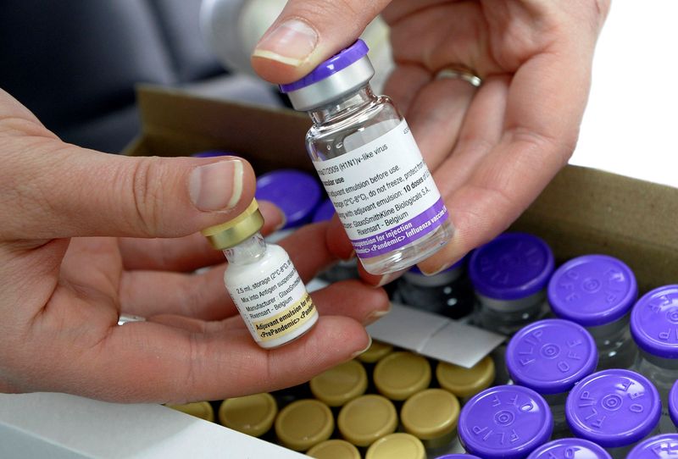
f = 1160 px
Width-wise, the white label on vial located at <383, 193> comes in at 2.3 centimetres.
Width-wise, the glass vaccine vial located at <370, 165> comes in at 2.2 centimetres.
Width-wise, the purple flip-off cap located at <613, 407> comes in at 2.2 centimetres.
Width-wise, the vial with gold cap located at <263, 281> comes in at 1.6 centimetres.
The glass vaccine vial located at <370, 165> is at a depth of 24.9 centimetres.
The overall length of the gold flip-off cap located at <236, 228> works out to 1.3 centimetres.
